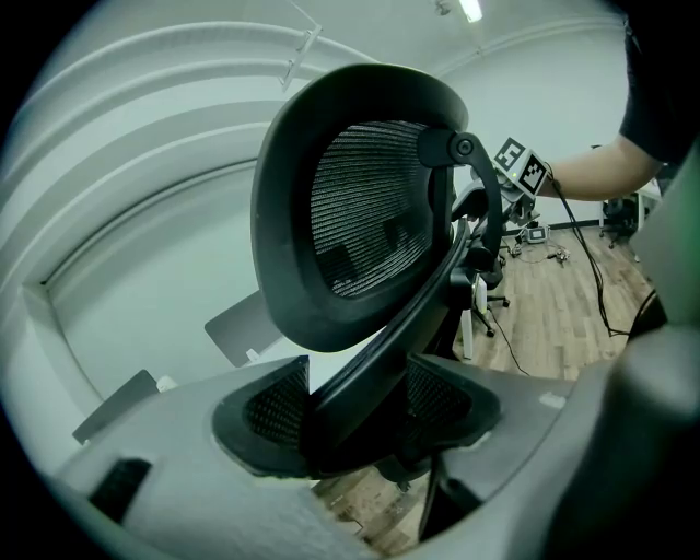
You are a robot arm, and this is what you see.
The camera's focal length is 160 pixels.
Prompt: Does the camera see point column 232, row 283 from a shorter distance than point column 496, row 328? Answer yes or no.
Response: Yes

Prompt: Give me the range from the camera to point column 217, row 363. (Unit: inches) Leave out the unit.
Response: 27.0

Prompt: Of point column 470, row 197 and point column 209, row 290, which has the smaller depth?
Response: point column 470, row 197

Prompt: Depth estimate for point column 221, row 231, please. (Unit: inches) Leave out the unit.
Response: 30.6

Prompt: distance from camera to point column 214, row 170 in inches? Leave out the unit.
Response: 28.1

Prompt: How much distance lies between point column 232, row 283 and point column 470, row 197, point to point in inches? Leave out the unit.
Response: 43.1

